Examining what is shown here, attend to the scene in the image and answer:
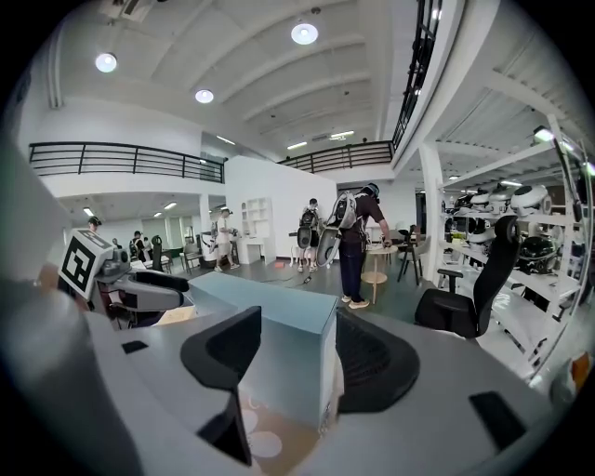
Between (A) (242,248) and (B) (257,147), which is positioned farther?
(B) (257,147)

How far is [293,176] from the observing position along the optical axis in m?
3.60

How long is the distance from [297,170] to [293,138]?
521.5 cm

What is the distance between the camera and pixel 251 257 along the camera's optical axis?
4.16 metres

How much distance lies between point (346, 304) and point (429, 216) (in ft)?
6.56

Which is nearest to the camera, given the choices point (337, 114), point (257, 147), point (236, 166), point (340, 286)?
point (340, 286)

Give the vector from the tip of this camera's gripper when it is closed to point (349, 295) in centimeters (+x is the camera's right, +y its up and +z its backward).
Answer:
(68.8, -69.6, -166.4)

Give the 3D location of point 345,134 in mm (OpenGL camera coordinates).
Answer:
(2485, 5625, -6264)

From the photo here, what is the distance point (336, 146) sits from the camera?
7.28 m

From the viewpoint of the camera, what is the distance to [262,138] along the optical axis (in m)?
6.47

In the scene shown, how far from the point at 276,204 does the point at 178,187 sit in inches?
123.03

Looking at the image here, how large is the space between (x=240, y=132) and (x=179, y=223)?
6.83m

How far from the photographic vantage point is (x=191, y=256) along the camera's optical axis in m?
3.33

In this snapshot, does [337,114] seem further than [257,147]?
No

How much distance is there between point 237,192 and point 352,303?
4.64 metres

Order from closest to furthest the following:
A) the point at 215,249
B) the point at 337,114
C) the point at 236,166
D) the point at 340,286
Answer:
the point at 340,286 → the point at 215,249 → the point at 236,166 → the point at 337,114

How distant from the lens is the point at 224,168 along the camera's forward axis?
4.60m

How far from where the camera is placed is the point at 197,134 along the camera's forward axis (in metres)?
3.74

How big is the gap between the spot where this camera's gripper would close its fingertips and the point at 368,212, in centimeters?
158.5

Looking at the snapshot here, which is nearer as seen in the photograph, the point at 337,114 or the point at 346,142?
the point at 337,114

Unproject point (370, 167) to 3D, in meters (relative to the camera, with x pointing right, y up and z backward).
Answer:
(2.374, 2.385, -4.066)

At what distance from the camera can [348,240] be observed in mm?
1456

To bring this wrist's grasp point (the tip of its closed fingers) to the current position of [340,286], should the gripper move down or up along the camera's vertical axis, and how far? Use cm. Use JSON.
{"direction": "down", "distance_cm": 75.6}

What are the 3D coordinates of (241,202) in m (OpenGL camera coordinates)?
(-1.929, 1.264, -4.447)

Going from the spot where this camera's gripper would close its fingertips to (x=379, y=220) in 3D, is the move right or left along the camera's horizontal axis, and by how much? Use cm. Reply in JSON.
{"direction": "right", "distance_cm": 88.4}

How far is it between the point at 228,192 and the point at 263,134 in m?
4.37

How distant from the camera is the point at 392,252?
4.952 ft
